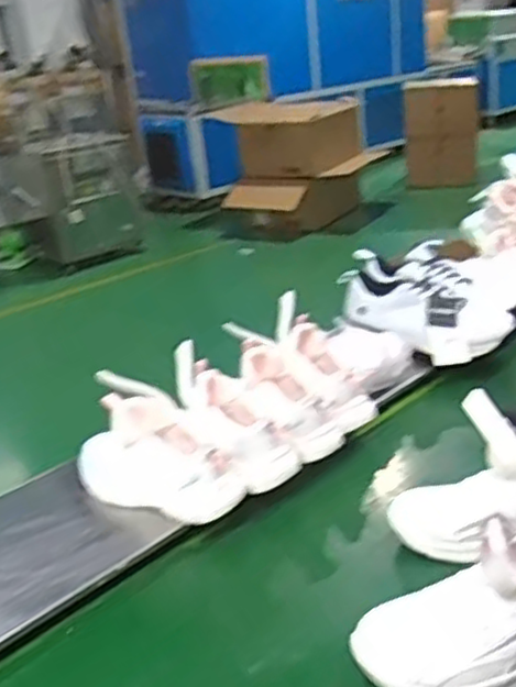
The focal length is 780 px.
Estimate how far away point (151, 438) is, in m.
0.913
